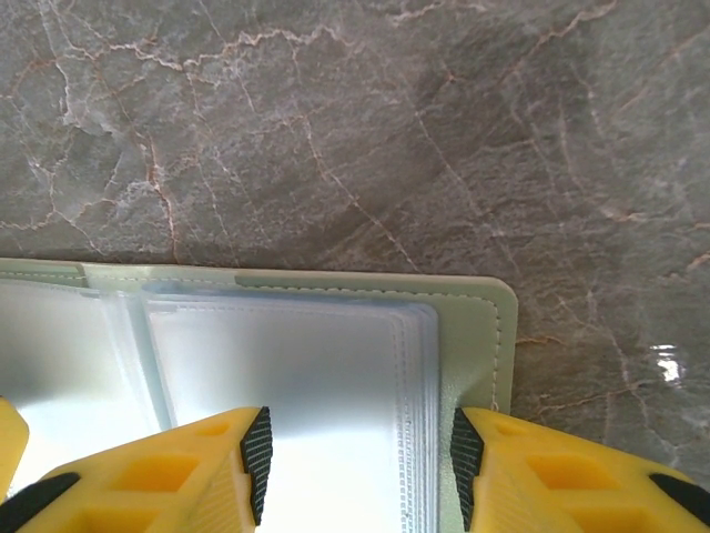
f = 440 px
The image puts the stacked sleeves near (x=290, y=368) at a depth of 10 centimeters.
In this image, the depth of the green cover near (x=477, y=334) is roughly 9 centimeters.
Between the point at (x=535, y=31) and the point at (x=194, y=168), the more distant from the lens is the point at (x=194, y=168).
Checking the point at (x=412, y=462) against the point at (x=346, y=29), the farther from the camera turns out to be the point at (x=412, y=462).
